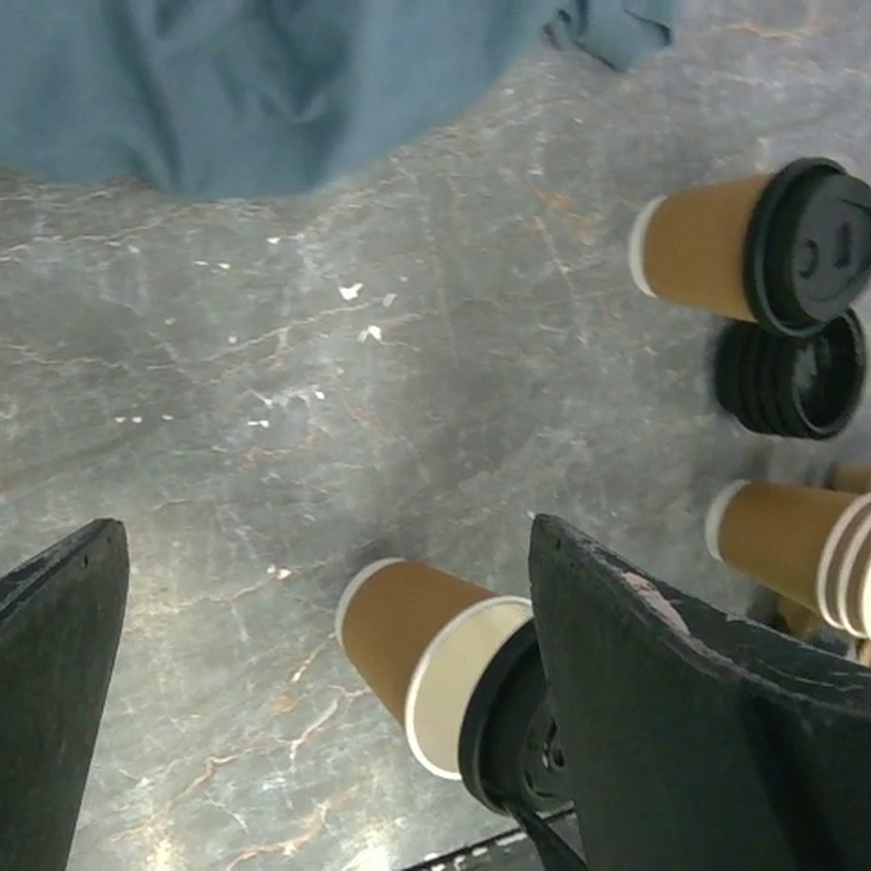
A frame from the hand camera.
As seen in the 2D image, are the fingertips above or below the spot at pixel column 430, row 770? Above.
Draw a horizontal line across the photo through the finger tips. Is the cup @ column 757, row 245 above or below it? Above.
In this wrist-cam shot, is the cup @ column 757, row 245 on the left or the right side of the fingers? Right.
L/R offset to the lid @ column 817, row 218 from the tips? 9.3 inches to the right.
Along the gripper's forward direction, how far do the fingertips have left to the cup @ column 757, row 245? 9.0 inches.
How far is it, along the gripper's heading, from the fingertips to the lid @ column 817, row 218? 9.4 inches.
